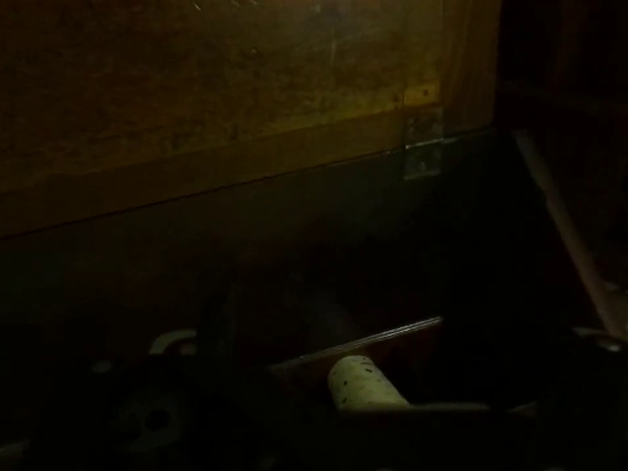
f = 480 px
[request] Estimate how far the point at (306, 369) lies from the point at (173, 31) in the physical scene. I need it in inches. Just the number.
[reply] 14.7
[request] Please identify which of the point at (36, 294) and the point at (363, 214) is nearest the camera.
[reply] point at (36, 294)
[request] Give the depth of the point at (110, 139) relative to the camera. I need it in inches. Just the number.
[reply] 15.0
[request] Estimate how far from the lens the point at (173, 31) is. I need it in inches. Just the number.
[reply] 14.3
[request] does the point at (263, 301) exceed 40 inches in distance from the camera
[reply] No
[request] What is the distance between the camera and the point at (392, 173)? I need it in inches. Just the number.
[reply] 18.9
[request] Estimate depth: the point at (306, 369). I need it in inches. Just the number.
[reply] 21.6
